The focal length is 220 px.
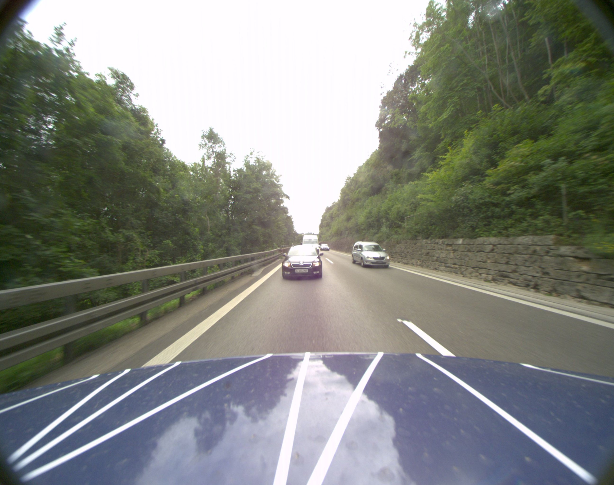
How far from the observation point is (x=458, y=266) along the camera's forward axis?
960cm

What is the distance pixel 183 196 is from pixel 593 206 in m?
17.3

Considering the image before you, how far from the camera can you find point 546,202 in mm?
7768

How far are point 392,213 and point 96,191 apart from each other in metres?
18.8

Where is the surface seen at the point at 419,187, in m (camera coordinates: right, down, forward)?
(8.67, -4.50, 16.86)

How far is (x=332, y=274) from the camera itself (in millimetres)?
10821

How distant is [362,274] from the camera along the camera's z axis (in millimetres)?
10585

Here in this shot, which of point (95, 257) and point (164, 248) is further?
point (164, 248)

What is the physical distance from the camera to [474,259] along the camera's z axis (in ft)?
28.7

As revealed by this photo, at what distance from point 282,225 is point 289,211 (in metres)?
18.1

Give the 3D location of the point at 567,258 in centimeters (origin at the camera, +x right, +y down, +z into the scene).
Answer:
(685, 37, 570)

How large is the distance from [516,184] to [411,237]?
6.93 meters

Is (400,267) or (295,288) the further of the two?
(400,267)

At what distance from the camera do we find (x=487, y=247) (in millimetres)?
8335

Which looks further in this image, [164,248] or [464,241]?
[164,248]

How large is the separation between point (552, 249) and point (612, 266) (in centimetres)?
133

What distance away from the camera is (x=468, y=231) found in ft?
31.6

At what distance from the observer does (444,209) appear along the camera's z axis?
433 inches

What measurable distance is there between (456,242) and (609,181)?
4755 millimetres

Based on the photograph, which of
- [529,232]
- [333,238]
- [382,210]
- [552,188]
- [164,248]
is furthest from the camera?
[333,238]

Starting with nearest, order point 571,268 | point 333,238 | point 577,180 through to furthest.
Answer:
point 571,268, point 577,180, point 333,238

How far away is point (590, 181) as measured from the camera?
19.4ft

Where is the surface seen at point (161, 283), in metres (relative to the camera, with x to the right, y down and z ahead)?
(-3.13, 0.82, 4.59)
